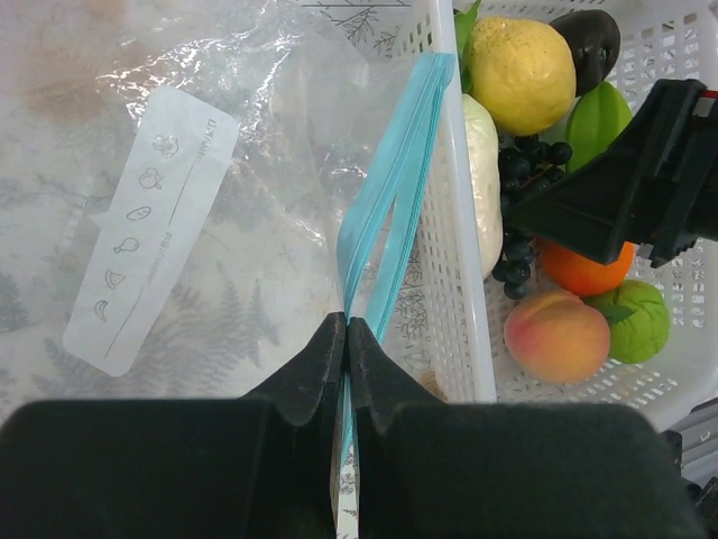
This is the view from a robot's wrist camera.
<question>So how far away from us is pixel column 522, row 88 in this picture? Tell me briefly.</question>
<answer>Measured from the camera, pixel column 522, row 88 is 29 cm away.</answer>
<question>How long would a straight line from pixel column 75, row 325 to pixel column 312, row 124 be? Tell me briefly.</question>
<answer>The estimated distance from pixel column 312, row 124 to pixel column 75, row 325 is 19 cm.</answer>
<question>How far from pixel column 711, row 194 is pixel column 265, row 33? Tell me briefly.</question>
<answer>Pixel column 265, row 33 and pixel column 711, row 194 sit about 28 cm from each other.</answer>
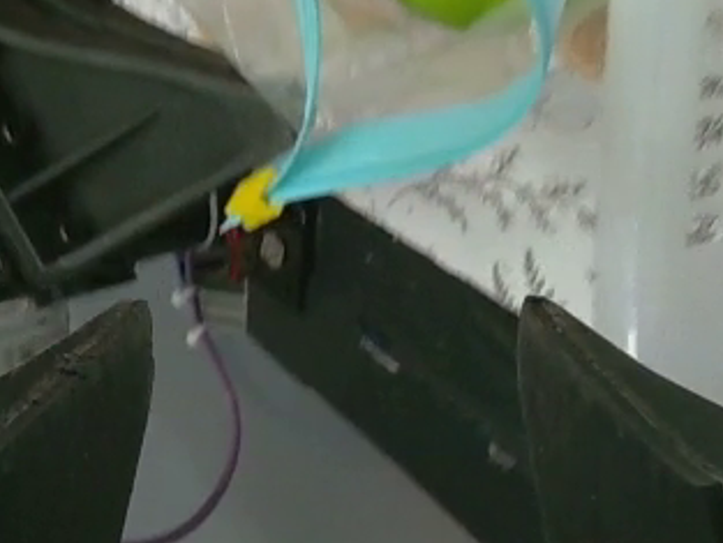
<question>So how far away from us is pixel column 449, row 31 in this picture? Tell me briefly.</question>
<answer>Measured from the camera, pixel column 449, row 31 is 21 cm away.</answer>
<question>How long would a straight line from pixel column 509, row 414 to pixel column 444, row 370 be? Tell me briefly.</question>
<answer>The estimated distance from pixel column 444, row 370 to pixel column 509, row 414 is 4 cm.</answer>
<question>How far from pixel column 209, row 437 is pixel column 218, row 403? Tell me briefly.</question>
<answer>Pixel column 218, row 403 and pixel column 209, row 437 sit about 4 cm from each other.</answer>
